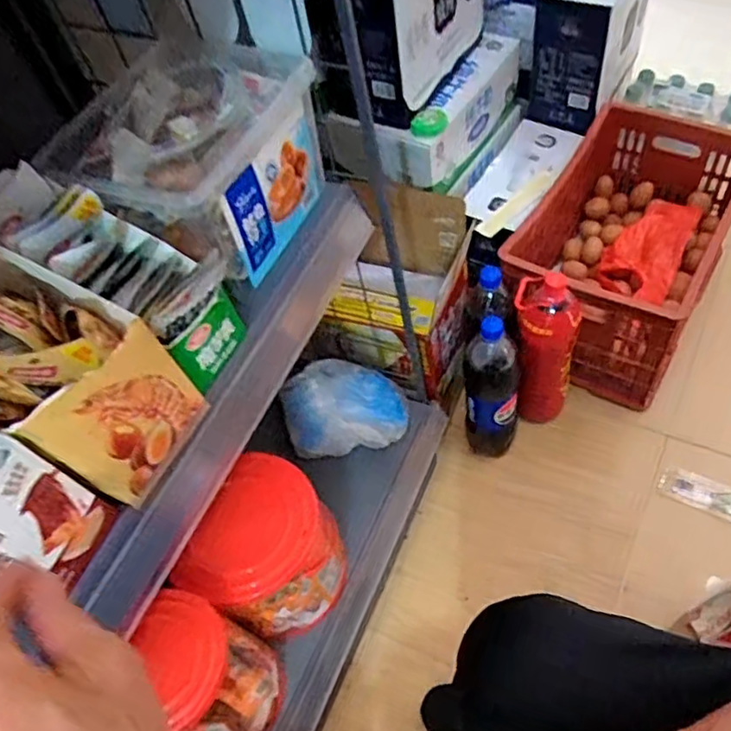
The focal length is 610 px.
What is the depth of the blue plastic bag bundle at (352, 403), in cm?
87.5
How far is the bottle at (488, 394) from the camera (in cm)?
95.6
